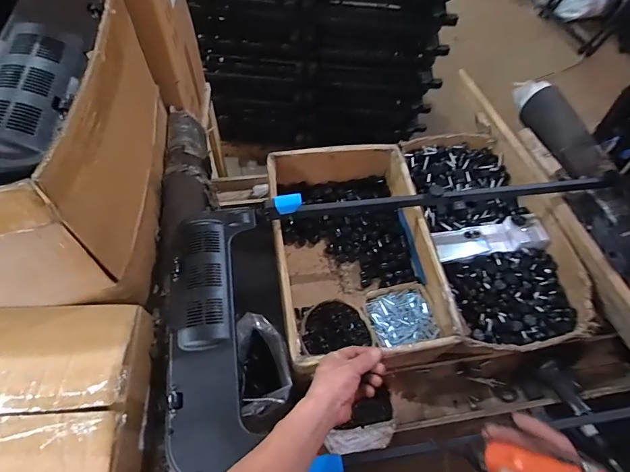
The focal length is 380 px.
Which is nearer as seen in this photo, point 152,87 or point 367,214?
point 152,87

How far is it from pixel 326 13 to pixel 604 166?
106.3 centimetres

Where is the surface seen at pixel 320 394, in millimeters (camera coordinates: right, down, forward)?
(7, 226, 543)

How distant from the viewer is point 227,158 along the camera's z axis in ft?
6.60

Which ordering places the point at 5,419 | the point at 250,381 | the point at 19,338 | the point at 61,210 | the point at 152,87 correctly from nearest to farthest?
the point at 61,210
the point at 5,419
the point at 19,338
the point at 250,381
the point at 152,87

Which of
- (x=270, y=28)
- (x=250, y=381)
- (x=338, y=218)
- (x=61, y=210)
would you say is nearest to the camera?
(x=61, y=210)

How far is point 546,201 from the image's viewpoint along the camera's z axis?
0.96m

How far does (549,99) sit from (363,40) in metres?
0.71

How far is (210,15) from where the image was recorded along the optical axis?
1.60m

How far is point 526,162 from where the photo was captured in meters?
1.00

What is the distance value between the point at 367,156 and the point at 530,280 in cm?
50.7

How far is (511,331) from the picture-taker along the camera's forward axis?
85.3 cm

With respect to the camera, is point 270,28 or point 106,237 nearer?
point 106,237

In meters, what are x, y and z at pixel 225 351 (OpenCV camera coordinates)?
(-0.154, 0.199, 0.655)

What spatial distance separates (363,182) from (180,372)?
69.3cm

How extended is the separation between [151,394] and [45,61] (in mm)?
555

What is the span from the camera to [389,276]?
36.99 inches

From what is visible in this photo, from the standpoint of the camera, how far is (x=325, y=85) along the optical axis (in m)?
1.63

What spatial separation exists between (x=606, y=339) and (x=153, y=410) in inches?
41.06

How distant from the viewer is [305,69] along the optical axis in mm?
1584

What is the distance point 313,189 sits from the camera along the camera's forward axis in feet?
3.43

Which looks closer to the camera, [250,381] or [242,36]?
[250,381]

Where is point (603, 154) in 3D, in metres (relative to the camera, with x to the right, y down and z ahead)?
(0.726, -0.205, 0.960)
